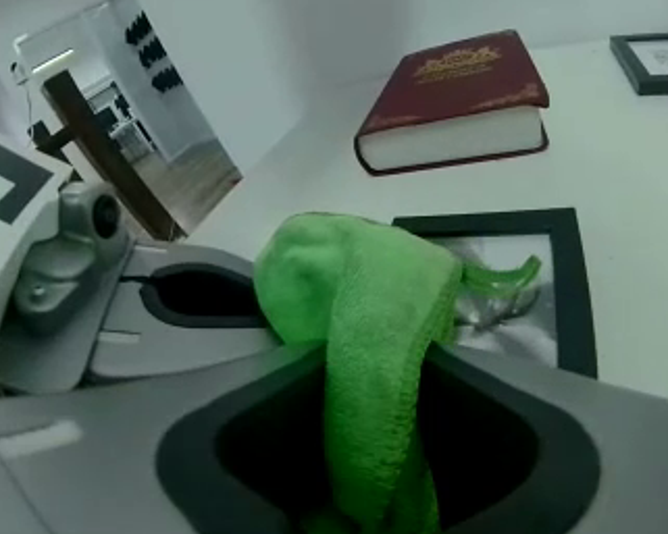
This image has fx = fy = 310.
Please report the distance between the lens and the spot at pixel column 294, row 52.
49.3 centimeters
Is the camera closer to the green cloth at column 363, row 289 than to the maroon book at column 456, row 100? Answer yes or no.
yes
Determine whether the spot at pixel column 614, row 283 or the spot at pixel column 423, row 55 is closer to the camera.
the spot at pixel column 614, row 283
